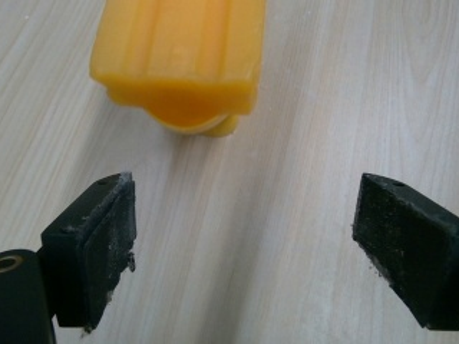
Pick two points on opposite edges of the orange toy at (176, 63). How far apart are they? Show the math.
Physical span ≈ 6.8 cm
Edge pixels: (91, 56), (260, 70)
Apparent span = √((260 − 91)² + (70 − 56)²) = 170 px
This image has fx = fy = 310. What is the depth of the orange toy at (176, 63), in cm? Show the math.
Depth = focal length × physical span / apparent span = 310 × 6.8 / 170 = 12.4 cm
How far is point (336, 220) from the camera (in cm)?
18.8
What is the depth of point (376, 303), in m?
0.173
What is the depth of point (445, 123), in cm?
20.2
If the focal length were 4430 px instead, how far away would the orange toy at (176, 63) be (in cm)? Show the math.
Depth = focal length × physical span / apparent span = 4430 × 6.8 / 170 = 177.2 cm
